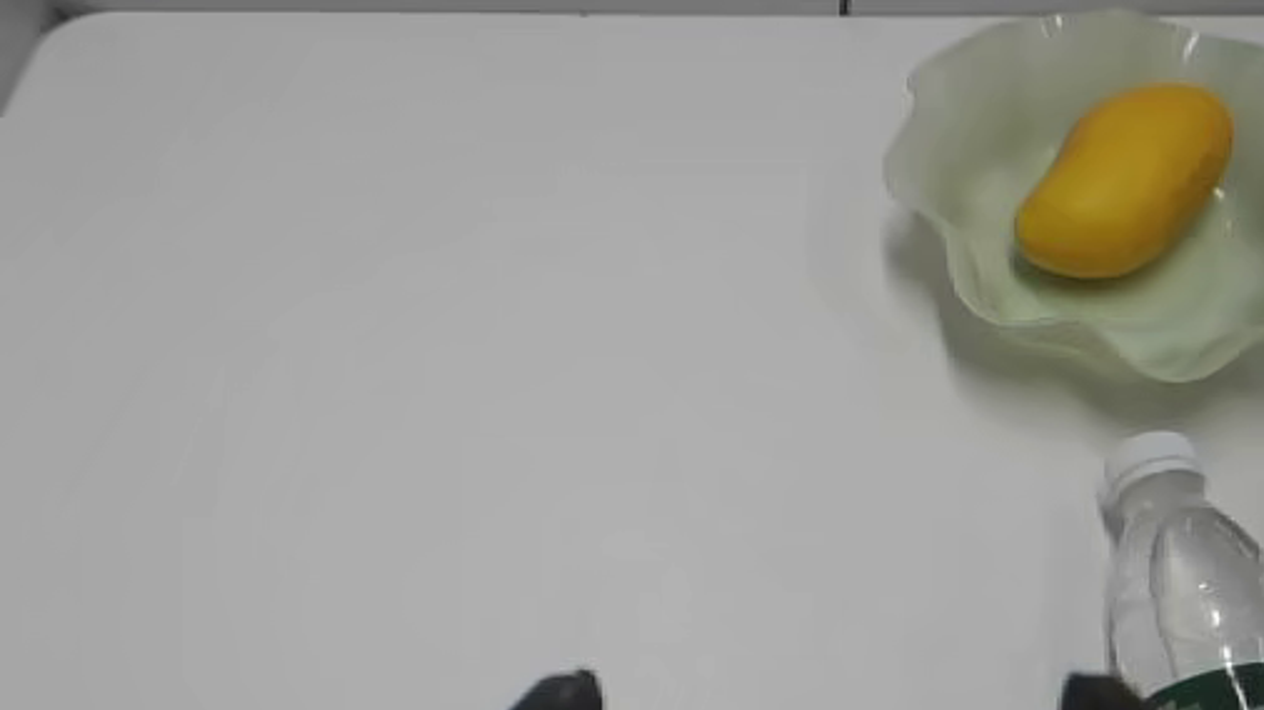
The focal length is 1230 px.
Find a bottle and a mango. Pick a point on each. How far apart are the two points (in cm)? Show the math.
Bottle: pixel (1212, 641), depth: about 37.0 cm
Mango: pixel (1140, 163), depth: about 50.9 cm
Difference across the image: about 17.4 cm
Depth difference = 50.9 - 37.0 = 13.9 cm
Straight-line distance = sqrt(difference across the image^2 + depth difference^2) = sqrt(17.4^2 + 13.9^2) = 22.3 cm
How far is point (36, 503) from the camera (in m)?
0.434
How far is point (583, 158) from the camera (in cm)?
56.8
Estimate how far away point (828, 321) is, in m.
0.513
